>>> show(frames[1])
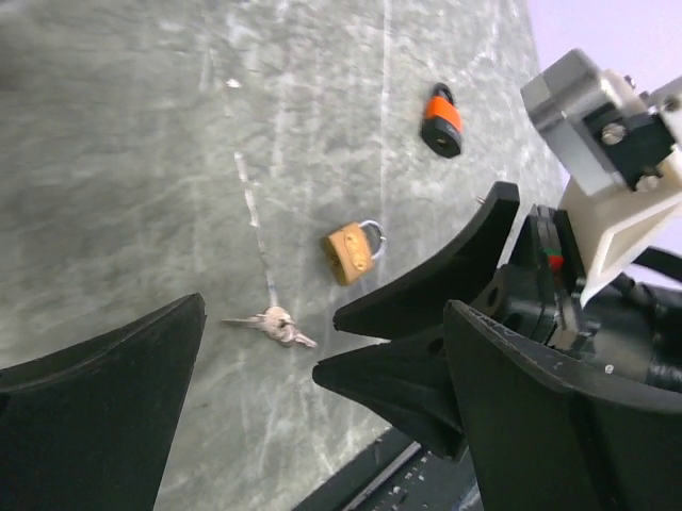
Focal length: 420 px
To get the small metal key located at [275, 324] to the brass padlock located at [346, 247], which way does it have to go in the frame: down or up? up
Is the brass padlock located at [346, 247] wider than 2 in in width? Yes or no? no
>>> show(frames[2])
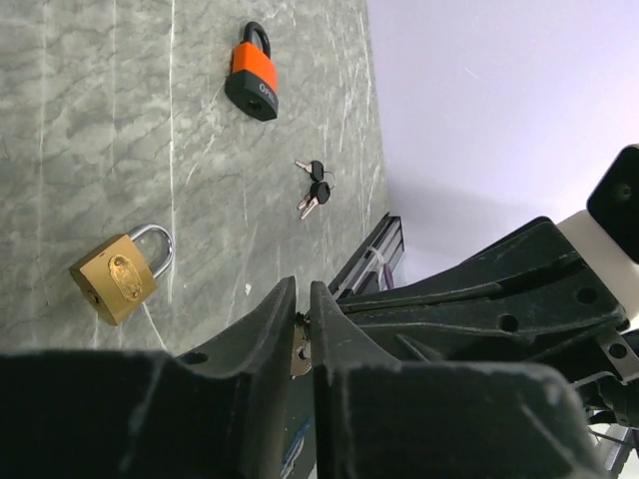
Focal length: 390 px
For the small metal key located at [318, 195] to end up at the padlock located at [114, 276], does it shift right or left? left
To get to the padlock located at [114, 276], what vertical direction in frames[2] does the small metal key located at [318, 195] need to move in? down
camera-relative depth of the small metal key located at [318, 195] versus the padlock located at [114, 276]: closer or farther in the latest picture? farther
